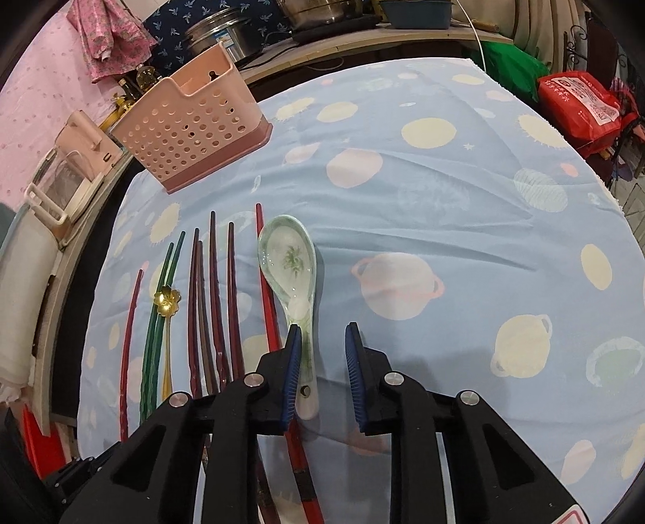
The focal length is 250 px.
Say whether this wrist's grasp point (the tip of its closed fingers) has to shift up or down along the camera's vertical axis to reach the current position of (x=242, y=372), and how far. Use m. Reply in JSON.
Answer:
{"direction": "down", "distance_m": 0.027}

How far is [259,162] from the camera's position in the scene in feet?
0.816

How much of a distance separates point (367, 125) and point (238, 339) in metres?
0.226

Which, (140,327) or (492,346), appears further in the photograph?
(140,327)

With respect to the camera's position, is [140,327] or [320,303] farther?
[140,327]

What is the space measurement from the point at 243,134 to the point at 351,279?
0.230 metres

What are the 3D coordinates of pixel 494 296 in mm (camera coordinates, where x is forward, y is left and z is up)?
(113, -93, -14)

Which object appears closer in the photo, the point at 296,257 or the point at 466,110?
the point at 296,257

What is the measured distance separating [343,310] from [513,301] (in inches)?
3.91

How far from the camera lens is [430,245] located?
0.460 ft

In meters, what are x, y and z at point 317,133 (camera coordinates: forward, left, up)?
(0.241, 0.007, 0.149)

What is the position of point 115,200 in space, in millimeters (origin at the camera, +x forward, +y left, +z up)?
(442, 522, 178)

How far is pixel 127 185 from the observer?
1.565 feet

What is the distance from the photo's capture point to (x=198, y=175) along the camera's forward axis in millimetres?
292

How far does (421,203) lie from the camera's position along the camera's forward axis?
156 millimetres

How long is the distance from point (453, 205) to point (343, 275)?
8.8 centimetres

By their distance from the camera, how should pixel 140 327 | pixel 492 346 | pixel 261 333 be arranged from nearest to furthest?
pixel 492 346 → pixel 261 333 → pixel 140 327

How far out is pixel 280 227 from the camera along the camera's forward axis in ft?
0.553

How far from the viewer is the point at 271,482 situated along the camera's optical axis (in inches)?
4.06

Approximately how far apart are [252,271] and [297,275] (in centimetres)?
4.3

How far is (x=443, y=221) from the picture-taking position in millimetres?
144

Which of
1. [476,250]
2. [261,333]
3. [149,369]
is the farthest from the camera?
[149,369]

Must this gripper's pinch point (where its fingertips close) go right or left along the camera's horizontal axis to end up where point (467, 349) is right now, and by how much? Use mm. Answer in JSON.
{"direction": "right", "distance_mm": 72}

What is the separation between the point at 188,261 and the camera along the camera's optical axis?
0.215m

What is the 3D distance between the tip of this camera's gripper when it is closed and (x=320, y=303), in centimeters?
2.6

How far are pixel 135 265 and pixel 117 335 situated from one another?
0.095 m

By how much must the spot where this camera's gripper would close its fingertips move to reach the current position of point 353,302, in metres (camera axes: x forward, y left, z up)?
(0.012, -0.016, 0.018)
